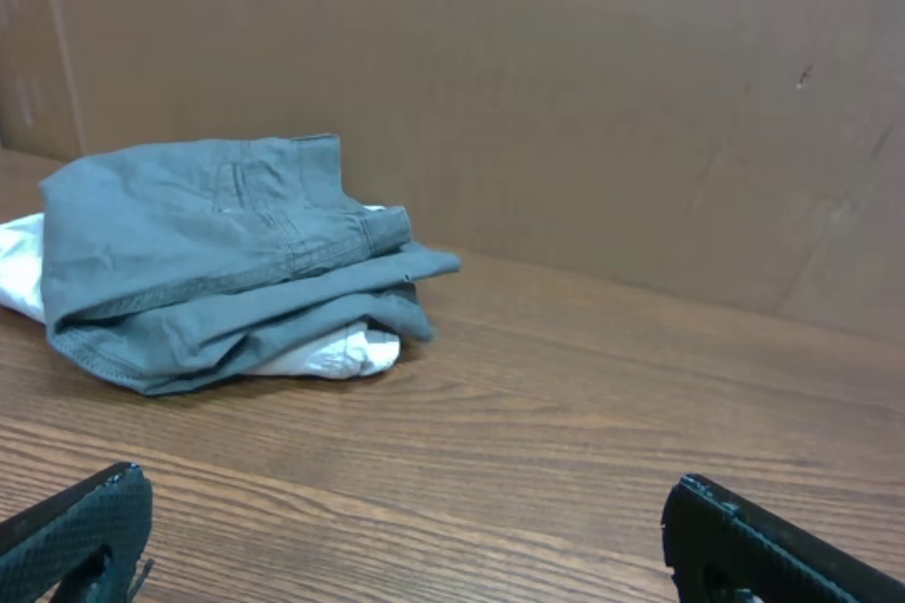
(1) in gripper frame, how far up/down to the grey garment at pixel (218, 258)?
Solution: 61 millimeters down.
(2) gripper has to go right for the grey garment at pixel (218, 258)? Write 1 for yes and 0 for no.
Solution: 0
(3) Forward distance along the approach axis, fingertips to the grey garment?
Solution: 269 millimeters.
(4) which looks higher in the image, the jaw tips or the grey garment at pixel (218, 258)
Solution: The grey garment at pixel (218, 258).
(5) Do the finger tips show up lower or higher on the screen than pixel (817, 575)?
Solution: Higher.
